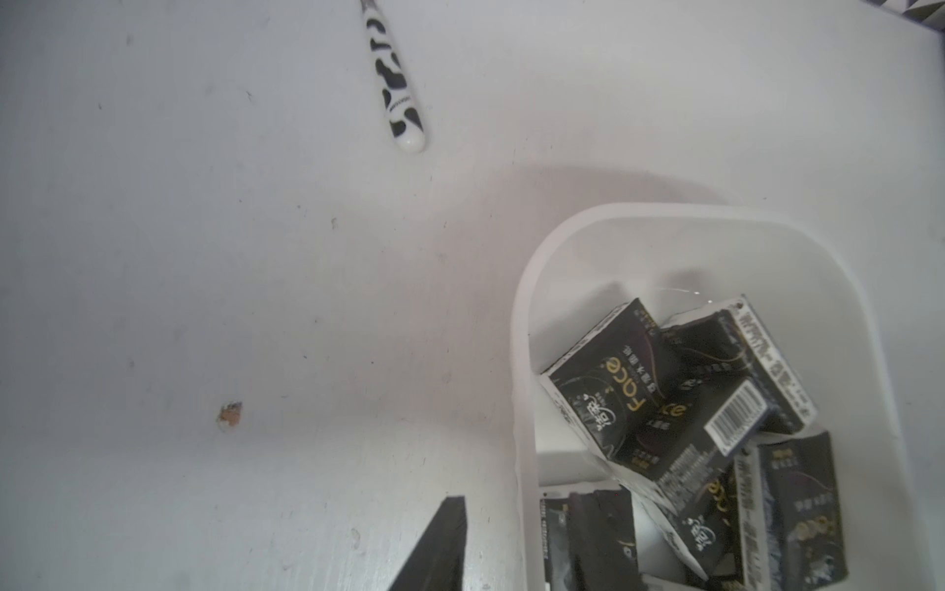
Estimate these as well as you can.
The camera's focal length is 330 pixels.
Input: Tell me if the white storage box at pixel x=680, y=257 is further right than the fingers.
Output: yes
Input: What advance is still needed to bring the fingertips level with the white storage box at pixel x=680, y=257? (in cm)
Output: 11.2cm
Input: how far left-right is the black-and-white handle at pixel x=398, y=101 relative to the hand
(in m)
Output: left: 0.049m
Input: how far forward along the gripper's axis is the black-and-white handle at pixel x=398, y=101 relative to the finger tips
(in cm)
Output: 14.6cm
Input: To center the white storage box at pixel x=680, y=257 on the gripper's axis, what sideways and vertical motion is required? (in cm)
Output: right: 10.6cm, up: 2.8cm
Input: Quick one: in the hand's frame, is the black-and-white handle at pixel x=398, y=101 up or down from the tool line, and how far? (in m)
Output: up: 0.100m
